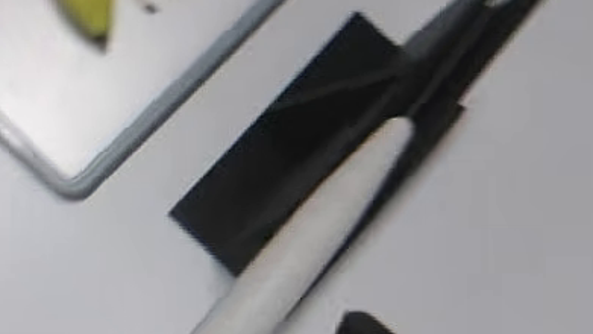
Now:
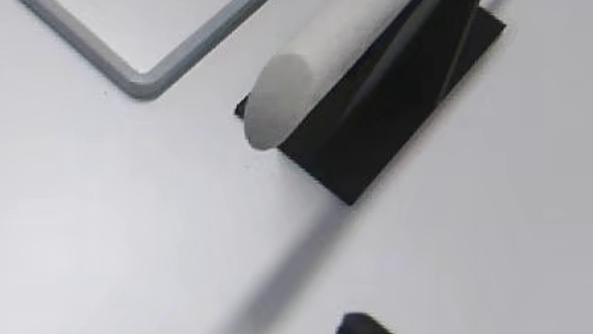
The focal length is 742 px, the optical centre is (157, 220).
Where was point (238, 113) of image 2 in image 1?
[167, 219]
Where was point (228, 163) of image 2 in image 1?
[153, 275]
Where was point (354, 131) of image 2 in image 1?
hidden
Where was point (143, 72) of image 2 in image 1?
[68, 178]
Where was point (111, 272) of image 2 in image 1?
out of view
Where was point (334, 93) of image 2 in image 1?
hidden
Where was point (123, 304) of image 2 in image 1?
out of view
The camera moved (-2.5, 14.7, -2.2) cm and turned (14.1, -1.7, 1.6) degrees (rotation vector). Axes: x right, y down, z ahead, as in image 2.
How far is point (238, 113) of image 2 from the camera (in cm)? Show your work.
In image 1: (167, 219)
Lens distortion: small
Corrected for the turn = (167, 219) rotated by (-14.1, 1.7, -1.6) degrees = (192, 405)
Parallax in y = 405 - 113 = 292 px
Pixels from centre = 405 - 220 = 185 px
Depth = (focal length * move down - pixels from centre * move ahead) / parallax = (742 * 14.7 - 185 * (-2.2)) / 292 = (10907.4 - (-407)) / 292 = 11314.4 / 292 = 38.7 cm
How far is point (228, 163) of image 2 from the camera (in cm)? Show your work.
In image 1: (153, 275)
Lens distortion: small
Corrected for the turn = (153, 275) rotated by (-14.1, 1.7, -1.6) degrees = (180, 466)
Parallax in y = 466 - 163 = 303 px
Pixels from centre = 466 - 220 = 246 px
Depth = (focal length * move down - pixels from centre * move ahead) / parallax = (742 * 14.7 - 246 * (-2.2)) / 303 = (10907.4 - (-541.2)) / 303 = 11448.6 / 303 = 37.8 cm
